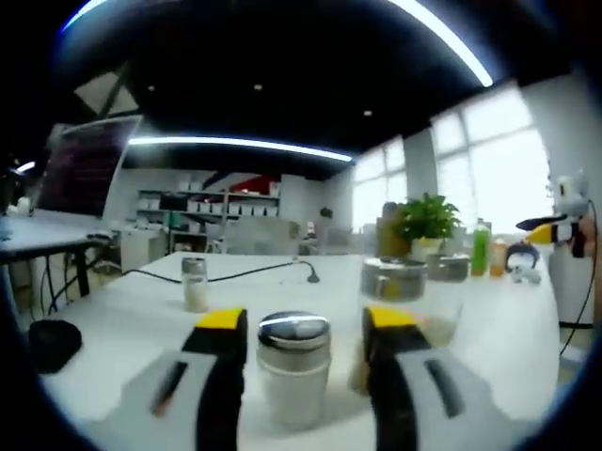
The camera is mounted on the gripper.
Point (437, 341) has a depth from the camera of 0.138 meters.
A straight line from point (427, 148) to point (394, 291) would be 3.194 meters long.
Point (286, 338) sits 0.089 meters from the camera.
